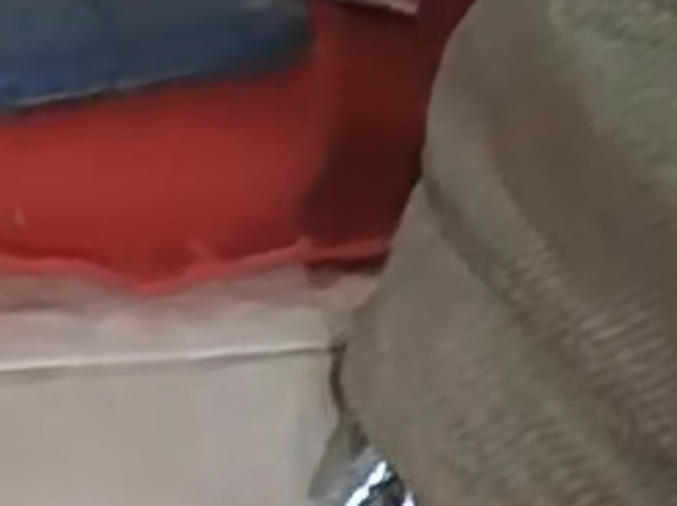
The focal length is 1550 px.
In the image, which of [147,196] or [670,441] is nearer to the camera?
[670,441]

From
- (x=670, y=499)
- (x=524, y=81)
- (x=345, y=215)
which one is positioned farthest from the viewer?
(x=345, y=215)

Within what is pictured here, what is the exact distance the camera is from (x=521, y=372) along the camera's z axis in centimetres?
39.1

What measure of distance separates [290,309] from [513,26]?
0.114 metres

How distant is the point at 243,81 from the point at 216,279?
89 millimetres

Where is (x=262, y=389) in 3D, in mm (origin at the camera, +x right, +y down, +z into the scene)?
(-22, 40, 453)

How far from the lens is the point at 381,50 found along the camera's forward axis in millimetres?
560

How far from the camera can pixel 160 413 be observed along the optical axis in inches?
17.34

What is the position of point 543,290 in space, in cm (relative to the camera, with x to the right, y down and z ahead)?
(5.1, 0.9, 39.1)

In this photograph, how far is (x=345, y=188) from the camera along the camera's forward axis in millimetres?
522

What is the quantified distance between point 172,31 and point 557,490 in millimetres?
227

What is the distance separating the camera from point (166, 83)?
0.526 meters

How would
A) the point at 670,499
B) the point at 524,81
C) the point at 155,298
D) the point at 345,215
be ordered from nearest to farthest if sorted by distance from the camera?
the point at 670,499, the point at 524,81, the point at 155,298, the point at 345,215

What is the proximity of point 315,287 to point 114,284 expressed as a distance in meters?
0.065

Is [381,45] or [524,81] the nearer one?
[524,81]

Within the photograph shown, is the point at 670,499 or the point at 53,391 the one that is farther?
the point at 53,391

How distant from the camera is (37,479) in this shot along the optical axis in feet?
1.378

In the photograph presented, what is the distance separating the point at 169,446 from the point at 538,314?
112 millimetres

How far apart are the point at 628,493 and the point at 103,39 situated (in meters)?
0.242

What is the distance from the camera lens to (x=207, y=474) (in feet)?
1.402

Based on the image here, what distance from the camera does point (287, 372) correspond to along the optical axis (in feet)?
1.510

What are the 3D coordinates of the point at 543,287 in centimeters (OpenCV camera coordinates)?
(5.1, 0.9, 39.1)

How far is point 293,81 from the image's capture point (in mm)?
540
